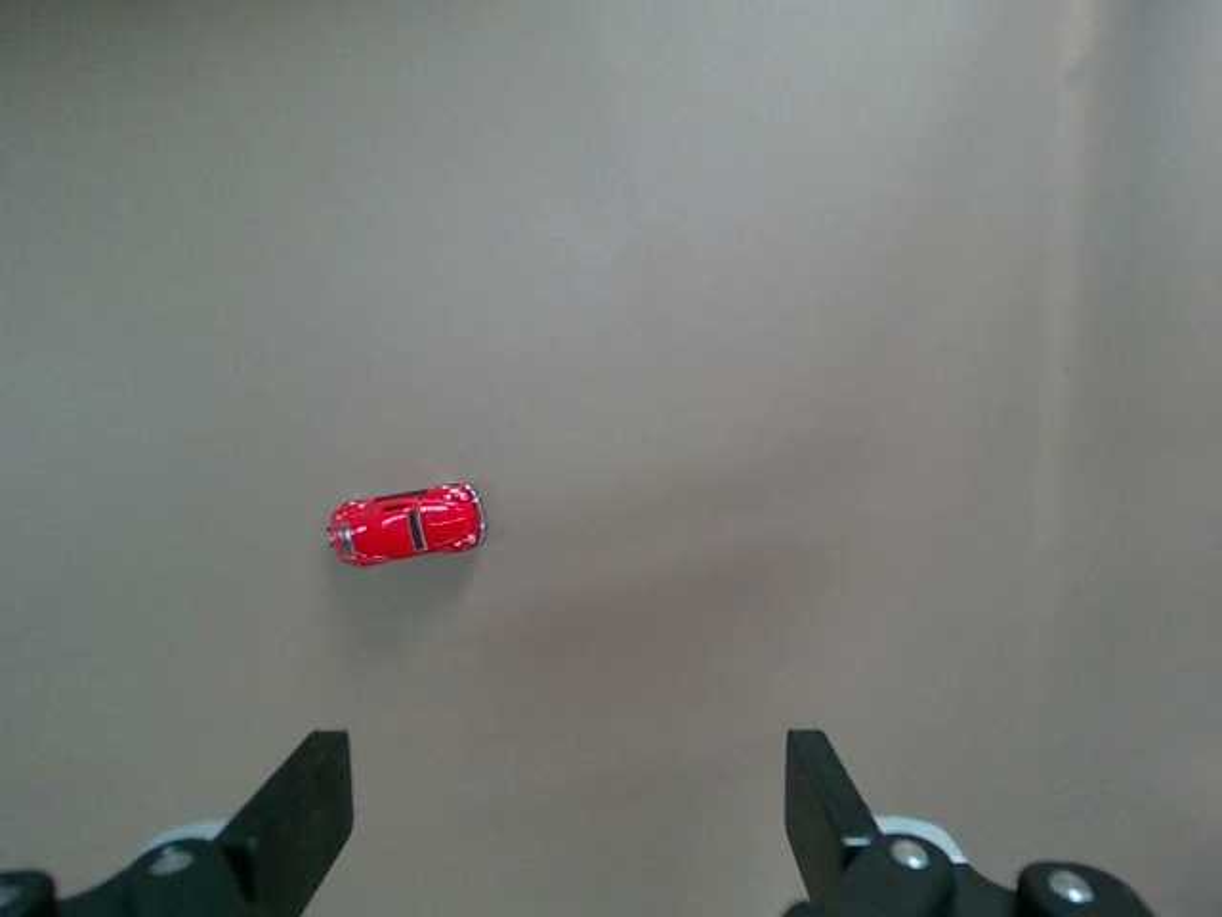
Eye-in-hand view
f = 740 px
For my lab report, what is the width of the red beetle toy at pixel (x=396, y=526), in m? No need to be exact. about 0.04 m
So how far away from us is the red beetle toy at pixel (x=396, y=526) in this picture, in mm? about 498 mm
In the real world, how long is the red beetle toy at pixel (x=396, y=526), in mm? about 102 mm
